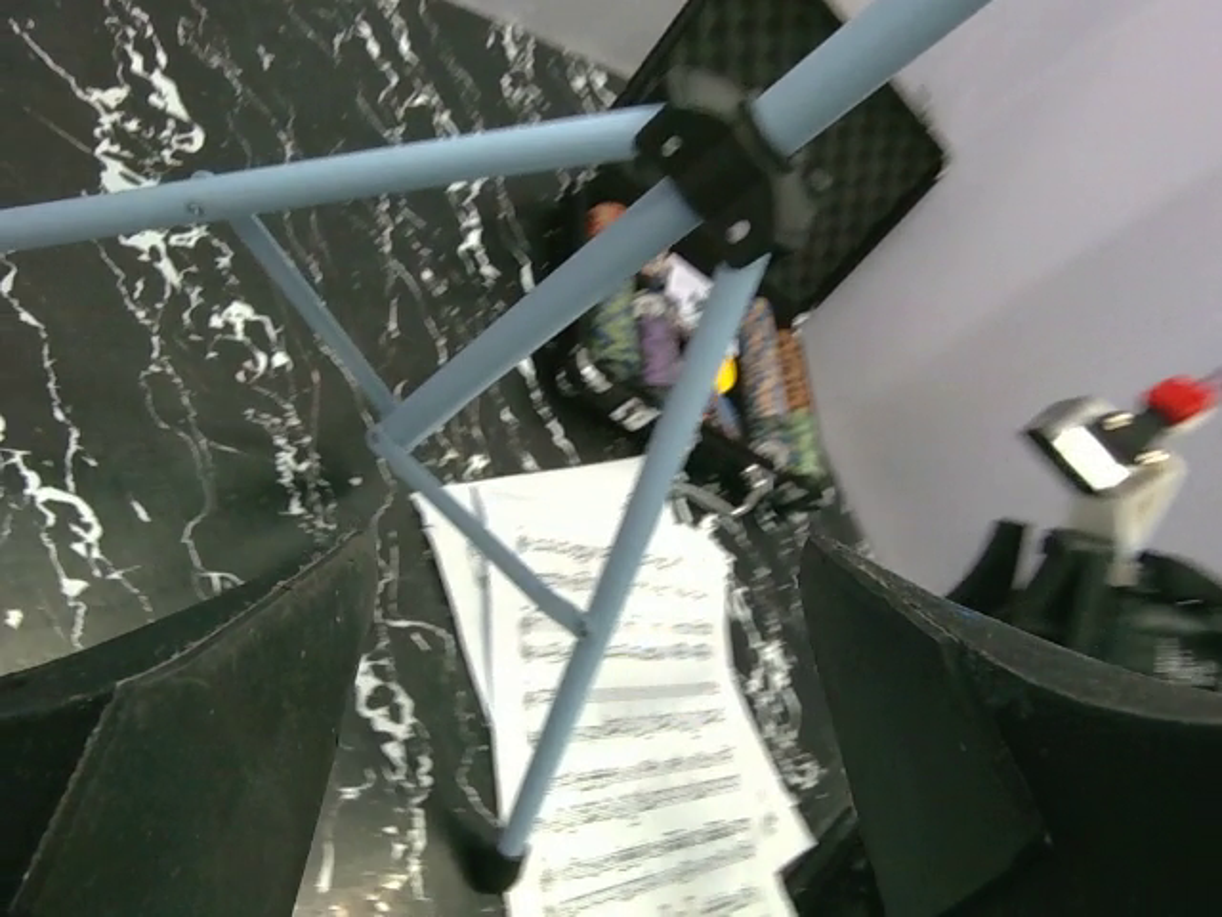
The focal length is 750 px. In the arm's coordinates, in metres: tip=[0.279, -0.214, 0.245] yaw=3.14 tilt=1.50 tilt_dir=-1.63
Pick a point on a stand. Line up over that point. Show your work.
Stand: at (749, 134)
Where the gripper would land: (202, 758)
Gap right in the image ≈ 0.025 m
Gap up in the image ≈ 0.128 m
Image right, in the arm's axes = (cos(yaw), sin(yaw)) = (cos(3.14), sin(3.14)) = (-1.000, 0.002)
Image up, in the arm's axes = (-sin(yaw), cos(yaw)) = (-0.002, -1.000)
Move = gap right × image right + gap up × image up = 0.025 × (-1.000, 0.002) + 0.128 × (-0.002, -1.000) = (-0.025, -0.128) m
Goal = tip + move = (0.279, -0.214) + (-0.025, -0.128) = (0.254, -0.342) m
Length of the move = √((-0.025)² + (-0.128)²) = 0.130 m
Lined up before the move (within 0.02 m)? 0.130 ≥ 0.02, so no
